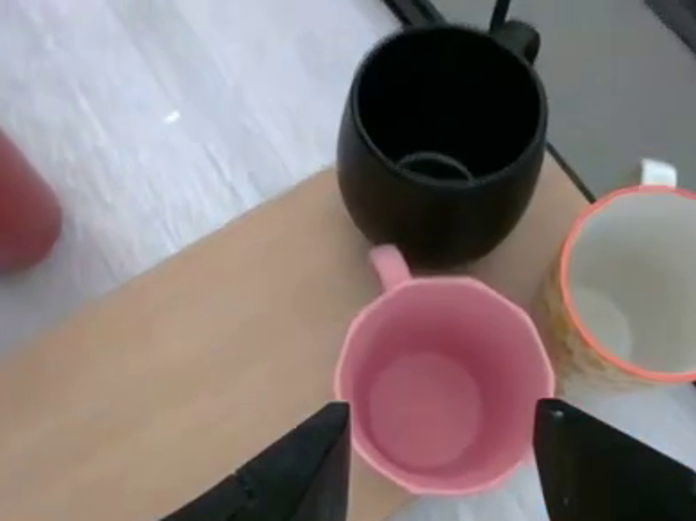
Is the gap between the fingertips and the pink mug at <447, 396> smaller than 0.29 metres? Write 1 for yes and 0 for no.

1

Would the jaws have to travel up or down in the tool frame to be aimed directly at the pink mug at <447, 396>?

down

